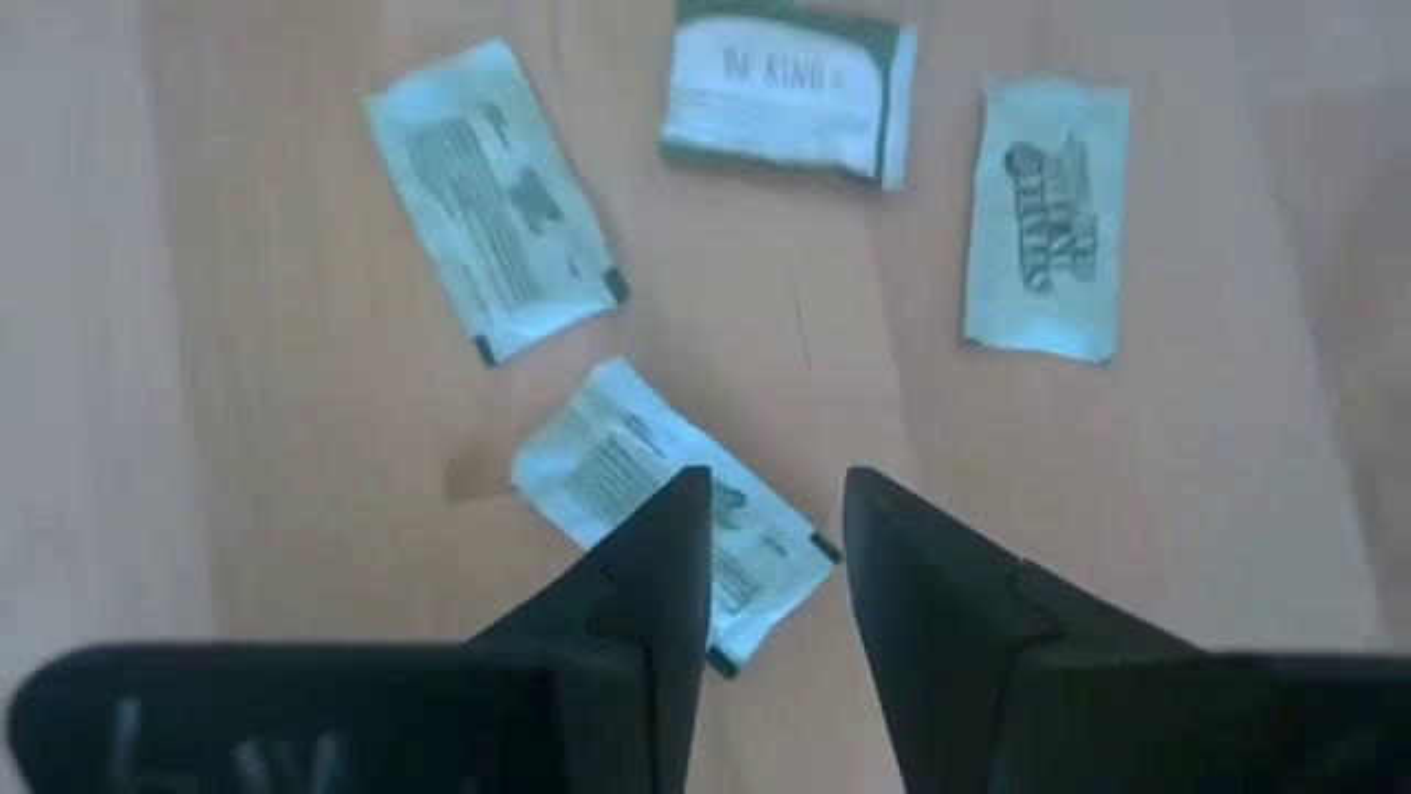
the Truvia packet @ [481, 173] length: 6 centimetres.
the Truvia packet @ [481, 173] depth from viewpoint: 15 centimetres.
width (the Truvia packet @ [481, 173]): 3 centimetres.
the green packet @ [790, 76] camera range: 15 centimetres.
